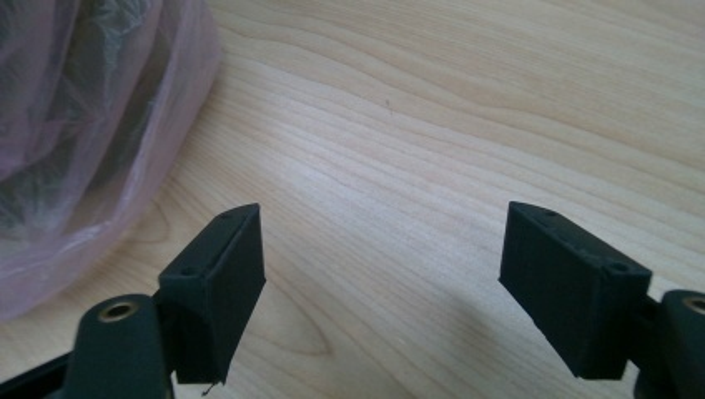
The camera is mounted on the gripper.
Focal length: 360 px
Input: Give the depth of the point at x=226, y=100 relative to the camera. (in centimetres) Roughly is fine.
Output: Around 18 cm.
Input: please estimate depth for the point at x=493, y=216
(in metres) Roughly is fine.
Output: Around 0.13 m.
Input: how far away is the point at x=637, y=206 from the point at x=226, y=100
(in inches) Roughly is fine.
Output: Around 7 in.
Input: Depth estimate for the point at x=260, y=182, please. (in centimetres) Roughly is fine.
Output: Around 15 cm.
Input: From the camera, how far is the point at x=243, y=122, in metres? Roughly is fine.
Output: Around 0.17 m.
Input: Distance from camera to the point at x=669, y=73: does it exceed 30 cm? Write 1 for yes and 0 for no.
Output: 0
